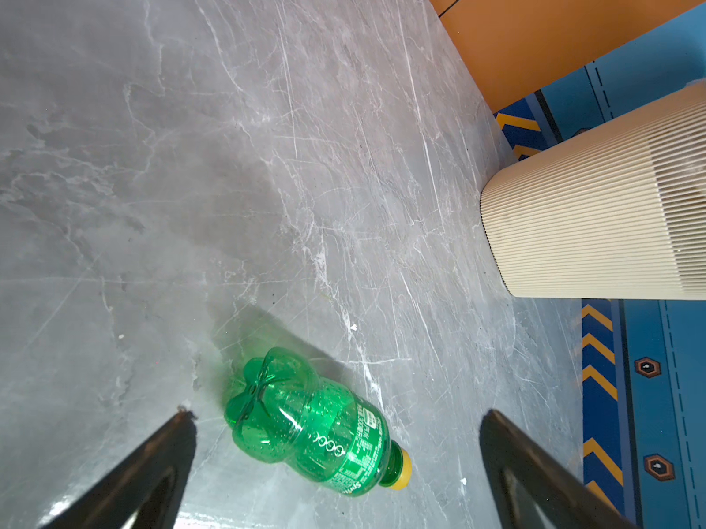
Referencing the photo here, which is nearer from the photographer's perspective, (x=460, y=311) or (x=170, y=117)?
(x=170, y=117)

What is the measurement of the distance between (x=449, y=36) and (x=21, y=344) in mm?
651

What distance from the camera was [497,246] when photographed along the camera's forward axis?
49.5cm

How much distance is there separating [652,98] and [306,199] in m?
0.62

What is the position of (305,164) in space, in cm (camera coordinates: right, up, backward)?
(-4.5, 8.7, -27.3)

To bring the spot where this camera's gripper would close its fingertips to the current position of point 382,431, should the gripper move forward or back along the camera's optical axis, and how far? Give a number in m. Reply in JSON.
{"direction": "forward", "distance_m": 0.123}

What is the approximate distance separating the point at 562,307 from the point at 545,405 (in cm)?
24.3

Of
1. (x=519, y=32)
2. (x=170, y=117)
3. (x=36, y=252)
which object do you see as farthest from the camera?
(x=519, y=32)

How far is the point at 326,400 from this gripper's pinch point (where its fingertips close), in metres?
0.10

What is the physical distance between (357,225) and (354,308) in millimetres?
80

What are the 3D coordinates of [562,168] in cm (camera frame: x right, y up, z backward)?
(28.6, 12.3, -41.9)

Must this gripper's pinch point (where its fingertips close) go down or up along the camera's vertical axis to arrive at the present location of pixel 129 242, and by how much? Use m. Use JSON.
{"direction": "up", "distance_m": 0.062}

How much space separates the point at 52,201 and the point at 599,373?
3.433 feet

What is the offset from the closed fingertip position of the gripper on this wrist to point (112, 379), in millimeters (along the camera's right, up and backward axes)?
(-132, -12, -69)

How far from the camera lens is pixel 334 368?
267mm

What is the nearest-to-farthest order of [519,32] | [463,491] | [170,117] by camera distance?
1. [170,117]
2. [463,491]
3. [519,32]

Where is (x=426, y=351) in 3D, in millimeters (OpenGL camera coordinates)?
(85, -96, -356)

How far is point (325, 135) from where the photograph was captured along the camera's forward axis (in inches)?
11.56

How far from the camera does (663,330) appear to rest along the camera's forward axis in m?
0.75

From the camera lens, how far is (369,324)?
30.2cm

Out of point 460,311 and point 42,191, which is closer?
point 42,191

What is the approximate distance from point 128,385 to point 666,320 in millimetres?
1061

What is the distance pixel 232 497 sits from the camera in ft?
0.65

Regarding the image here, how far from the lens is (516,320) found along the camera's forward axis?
53.7 cm

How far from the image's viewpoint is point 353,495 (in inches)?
8.19

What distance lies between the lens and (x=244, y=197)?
9.04 inches
